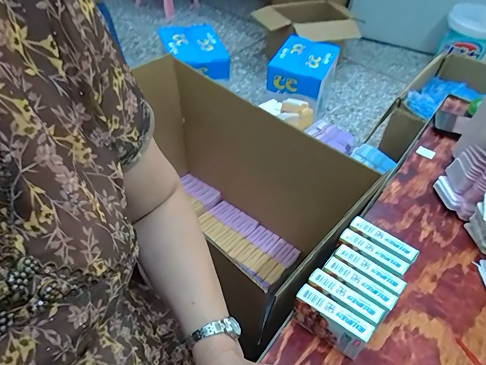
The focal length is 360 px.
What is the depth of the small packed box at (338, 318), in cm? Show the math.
Opposite edges: (296, 298), (365, 344)
Real size ≈ 10.1 cm
Apparent size = √((365 - 296)² + (344 - 298)²) = 83 px
Distance from the camera = focal length · real size / apparent size = 360 · 10.1 / 83 = 43.8 cm
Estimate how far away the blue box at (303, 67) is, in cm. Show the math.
Opposite edges: (269, 60), (327, 74)
Real size ≈ 24.6 cm
Apparent size = √((327 - 269)² + (74 - 60)²) = 60 px
Distance from the camera = focal length · real size / apparent size = 360 · 24.6 / 60 = 147.6 cm
